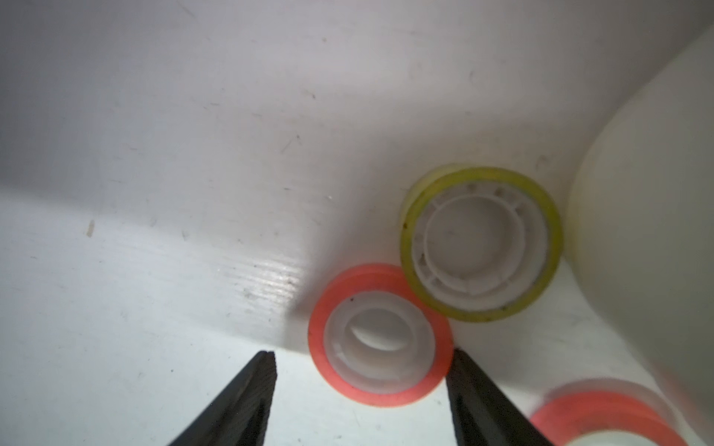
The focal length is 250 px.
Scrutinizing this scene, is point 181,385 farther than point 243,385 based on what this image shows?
Yes

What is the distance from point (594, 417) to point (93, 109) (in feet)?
0.678

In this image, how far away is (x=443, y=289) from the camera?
0.077m

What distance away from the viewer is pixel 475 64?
0.073m

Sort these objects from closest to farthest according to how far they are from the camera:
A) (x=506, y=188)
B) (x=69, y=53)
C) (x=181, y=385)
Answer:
1. (x=506, y=188)
2. (x=69, y=53)
3. (x=181, y=385)

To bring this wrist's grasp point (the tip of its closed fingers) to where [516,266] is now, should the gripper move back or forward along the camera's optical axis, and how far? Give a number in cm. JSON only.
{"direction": "back", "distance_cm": 2.3}

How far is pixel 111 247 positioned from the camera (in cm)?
10.4

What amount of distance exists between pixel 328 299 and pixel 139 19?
10.8 cm

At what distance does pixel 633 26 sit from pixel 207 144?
0.430ft

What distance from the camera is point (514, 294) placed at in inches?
2.81

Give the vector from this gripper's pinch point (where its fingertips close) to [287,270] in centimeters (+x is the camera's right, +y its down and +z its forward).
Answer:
(-2.8, -3.2, 0.1)

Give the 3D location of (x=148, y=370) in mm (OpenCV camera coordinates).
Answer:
(-99, 66, 118)

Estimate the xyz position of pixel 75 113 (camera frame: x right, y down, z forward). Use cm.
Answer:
(-10.4, -3.7, 9.2)

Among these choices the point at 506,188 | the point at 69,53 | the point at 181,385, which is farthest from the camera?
the point at 181,385

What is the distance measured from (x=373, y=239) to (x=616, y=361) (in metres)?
0.095

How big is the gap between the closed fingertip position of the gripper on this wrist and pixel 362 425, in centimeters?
3.6

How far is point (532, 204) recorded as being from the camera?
6.5 cm

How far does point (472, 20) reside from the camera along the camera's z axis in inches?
2.79

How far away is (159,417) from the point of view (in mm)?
124

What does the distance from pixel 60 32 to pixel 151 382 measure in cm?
13.7

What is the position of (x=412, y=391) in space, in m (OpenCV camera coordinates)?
(0.021, 0.060, 0.093)

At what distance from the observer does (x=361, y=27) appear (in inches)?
2.93

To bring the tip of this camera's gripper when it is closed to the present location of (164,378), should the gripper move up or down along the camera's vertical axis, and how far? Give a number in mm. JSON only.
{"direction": "down", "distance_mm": 19}

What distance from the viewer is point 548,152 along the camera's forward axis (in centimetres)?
7.6

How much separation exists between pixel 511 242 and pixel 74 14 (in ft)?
0.523

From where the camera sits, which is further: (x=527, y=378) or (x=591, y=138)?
(x=527, y=378)
